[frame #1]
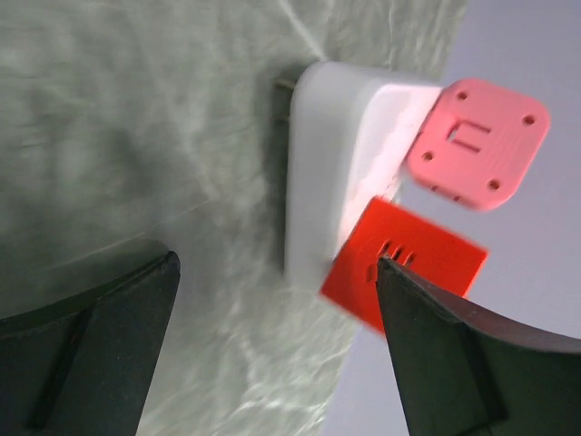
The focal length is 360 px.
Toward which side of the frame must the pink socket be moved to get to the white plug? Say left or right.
Left
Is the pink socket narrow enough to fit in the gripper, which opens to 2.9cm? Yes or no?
No
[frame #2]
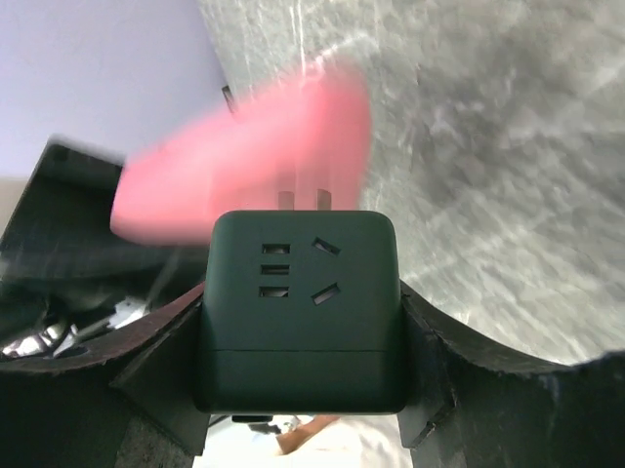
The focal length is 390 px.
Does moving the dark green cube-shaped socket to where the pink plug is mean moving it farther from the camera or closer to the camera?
Farther
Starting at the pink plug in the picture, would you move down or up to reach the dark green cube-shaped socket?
Down
